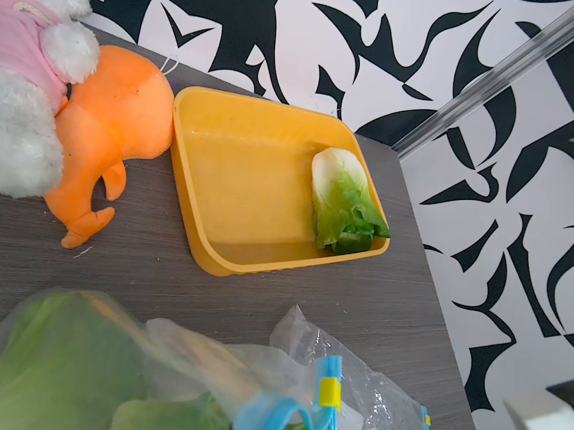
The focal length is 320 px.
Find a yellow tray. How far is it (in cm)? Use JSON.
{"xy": [248, 142], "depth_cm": 53.2}
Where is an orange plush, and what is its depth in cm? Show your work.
Position in the image: (113, 121)
Edge pixels: (52, 212), (156, 67)
Apparent size = √((156 − 52)² + (212 − 67)²) = 178 px
Physical size ≈ 19.0 cm
Depth = focal length × physical size ÷ apparent size = 320 × 19.0 ÷ 178 = 34.2 cm
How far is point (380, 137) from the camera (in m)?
0.800
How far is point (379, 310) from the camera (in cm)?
57.5
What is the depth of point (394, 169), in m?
0.761
